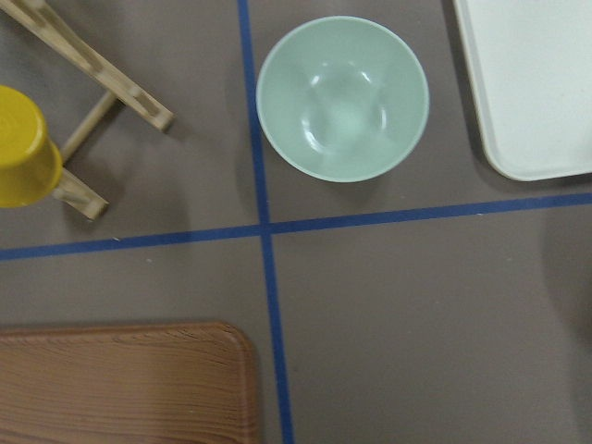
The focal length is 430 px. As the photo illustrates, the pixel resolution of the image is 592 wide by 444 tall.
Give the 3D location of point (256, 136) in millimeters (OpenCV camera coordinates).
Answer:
(-37, -81, 400)

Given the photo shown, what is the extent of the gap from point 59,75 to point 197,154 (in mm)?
160

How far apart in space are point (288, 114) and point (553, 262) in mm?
265

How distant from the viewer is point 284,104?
370 millimetres

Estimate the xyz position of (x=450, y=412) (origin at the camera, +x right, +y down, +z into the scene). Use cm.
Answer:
(13.1, 16.1, 36.5)

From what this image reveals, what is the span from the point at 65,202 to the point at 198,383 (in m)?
0.209

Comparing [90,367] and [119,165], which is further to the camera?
[119,165]

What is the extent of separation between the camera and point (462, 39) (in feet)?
1.301

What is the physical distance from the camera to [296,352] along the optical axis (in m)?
0.378

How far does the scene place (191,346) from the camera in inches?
14.60

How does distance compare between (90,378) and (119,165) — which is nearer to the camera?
(90,378)

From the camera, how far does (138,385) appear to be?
36.9cm

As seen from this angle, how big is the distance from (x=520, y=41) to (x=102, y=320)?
18.09 inches

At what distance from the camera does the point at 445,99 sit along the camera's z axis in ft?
1.290

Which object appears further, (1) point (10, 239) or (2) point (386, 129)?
(1) point (10, 239)

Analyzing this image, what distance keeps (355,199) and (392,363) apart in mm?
148

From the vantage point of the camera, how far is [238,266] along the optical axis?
38.8 centimetres

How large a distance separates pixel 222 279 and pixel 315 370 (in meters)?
0.115

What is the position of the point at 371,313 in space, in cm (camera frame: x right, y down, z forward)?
(6.6, 7.9, 37.8)

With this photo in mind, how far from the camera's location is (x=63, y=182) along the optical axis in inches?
14.83

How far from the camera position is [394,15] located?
1.326 feet
